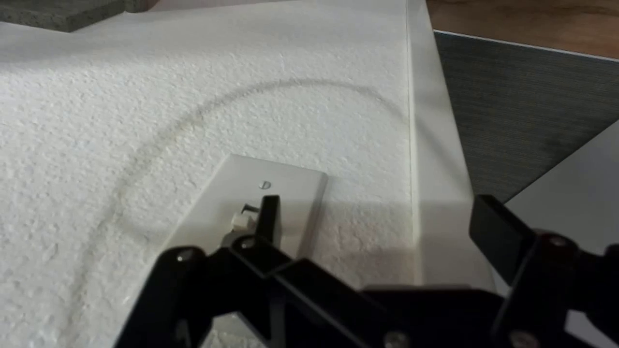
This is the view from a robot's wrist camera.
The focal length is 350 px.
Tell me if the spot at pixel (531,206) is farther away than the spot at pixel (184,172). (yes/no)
yes

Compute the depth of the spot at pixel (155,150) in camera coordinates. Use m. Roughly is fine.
Its depth is about 0.24 m.

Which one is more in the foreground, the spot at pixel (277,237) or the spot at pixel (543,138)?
the spot at pixel (277,237)

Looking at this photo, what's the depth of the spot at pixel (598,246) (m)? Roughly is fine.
Its depth is about 1.21 m.

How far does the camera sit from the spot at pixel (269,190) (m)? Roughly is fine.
Its depth is about 0.21 m.

